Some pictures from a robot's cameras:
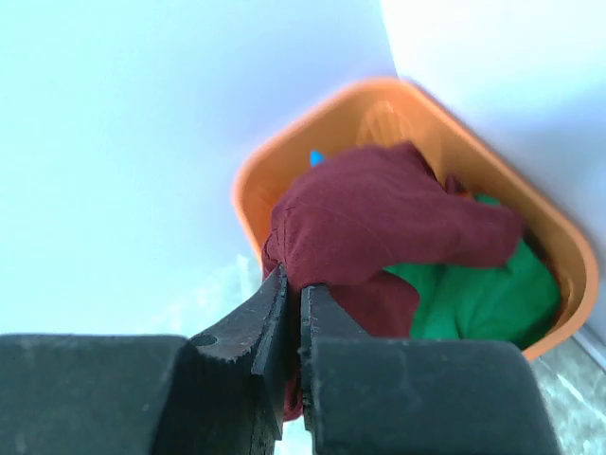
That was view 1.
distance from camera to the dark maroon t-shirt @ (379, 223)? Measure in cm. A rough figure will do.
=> 15
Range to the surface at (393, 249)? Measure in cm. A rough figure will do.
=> 15
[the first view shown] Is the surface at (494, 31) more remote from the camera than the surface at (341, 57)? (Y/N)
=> N.
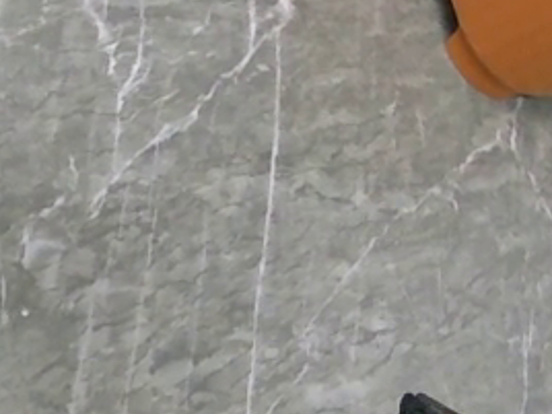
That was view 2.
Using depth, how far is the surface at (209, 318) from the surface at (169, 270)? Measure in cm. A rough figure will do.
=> 4
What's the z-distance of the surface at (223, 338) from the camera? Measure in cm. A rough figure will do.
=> 47
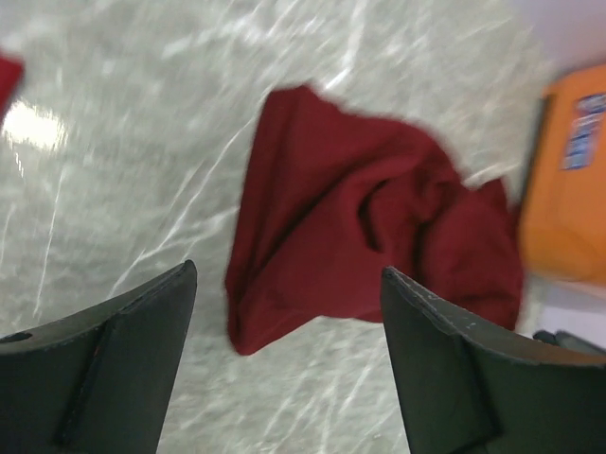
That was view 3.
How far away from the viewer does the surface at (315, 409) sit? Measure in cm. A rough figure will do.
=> 39
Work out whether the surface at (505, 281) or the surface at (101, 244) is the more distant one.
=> surface at (505, 281)
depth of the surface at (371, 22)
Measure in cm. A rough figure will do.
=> 38
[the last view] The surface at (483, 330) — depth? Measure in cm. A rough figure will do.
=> 9
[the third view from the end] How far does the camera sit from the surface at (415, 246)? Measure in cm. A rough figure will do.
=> 16
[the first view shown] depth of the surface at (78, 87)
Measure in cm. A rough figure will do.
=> 36
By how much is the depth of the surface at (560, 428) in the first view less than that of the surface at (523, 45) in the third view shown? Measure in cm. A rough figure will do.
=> 17
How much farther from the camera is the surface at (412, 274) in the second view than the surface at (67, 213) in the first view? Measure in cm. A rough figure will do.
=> 11
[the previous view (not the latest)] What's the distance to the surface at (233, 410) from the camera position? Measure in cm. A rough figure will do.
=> 46
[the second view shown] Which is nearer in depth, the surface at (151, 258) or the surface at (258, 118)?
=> surface at (151, 258)
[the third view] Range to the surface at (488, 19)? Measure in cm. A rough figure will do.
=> 51
